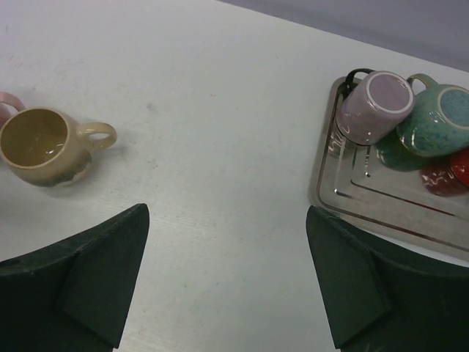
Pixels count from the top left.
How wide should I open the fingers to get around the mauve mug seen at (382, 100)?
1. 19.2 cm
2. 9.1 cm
2
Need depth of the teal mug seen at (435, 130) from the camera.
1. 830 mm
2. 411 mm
2
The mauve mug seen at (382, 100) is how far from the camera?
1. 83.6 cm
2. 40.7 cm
2
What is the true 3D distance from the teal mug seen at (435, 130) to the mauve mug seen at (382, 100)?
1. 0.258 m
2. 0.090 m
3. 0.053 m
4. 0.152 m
2
